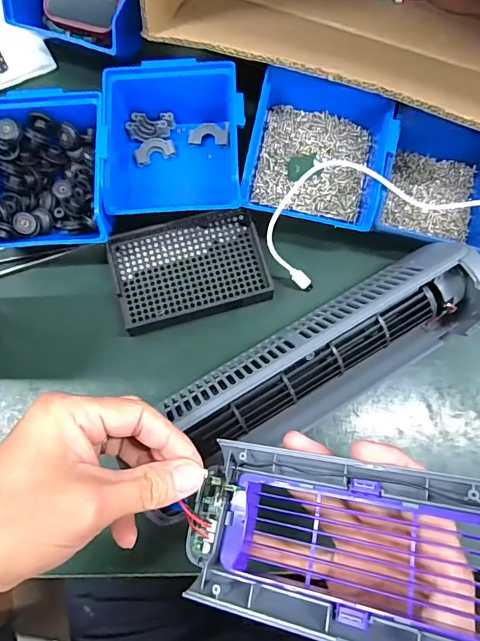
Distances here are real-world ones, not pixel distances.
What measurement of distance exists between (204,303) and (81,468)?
0.203 m

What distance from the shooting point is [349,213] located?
40.6 centimetres

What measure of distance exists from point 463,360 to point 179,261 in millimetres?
271

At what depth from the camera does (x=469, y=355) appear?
0.390m

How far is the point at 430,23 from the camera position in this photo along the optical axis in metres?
0.453

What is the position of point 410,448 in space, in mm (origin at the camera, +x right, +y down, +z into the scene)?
(146, 111, 367)

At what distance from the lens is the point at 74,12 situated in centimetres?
45.0

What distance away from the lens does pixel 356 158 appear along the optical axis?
41.9 centimetres

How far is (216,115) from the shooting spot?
44.5 cm

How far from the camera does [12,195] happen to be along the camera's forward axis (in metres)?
0.400

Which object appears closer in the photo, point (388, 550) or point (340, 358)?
point (388, 550)

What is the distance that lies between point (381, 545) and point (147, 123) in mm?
413

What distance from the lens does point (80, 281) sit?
44.6 centimetres

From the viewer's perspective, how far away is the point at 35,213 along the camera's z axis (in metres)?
0.407

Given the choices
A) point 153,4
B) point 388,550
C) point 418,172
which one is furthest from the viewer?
point 418,172

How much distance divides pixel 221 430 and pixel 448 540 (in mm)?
159

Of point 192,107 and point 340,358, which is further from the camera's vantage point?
point 192,107

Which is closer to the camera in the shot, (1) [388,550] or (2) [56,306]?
(1) [388,550]

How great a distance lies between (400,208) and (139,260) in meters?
0.249

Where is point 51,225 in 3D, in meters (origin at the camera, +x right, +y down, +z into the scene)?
(-0.178, -0.088, 0.411)

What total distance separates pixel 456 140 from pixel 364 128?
0.302ft

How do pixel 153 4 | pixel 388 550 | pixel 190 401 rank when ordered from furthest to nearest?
pixel 153 4
pixel 190 401
pixel 388 550

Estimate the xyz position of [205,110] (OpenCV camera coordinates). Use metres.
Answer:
(-0.035, -0.207, 0.442)
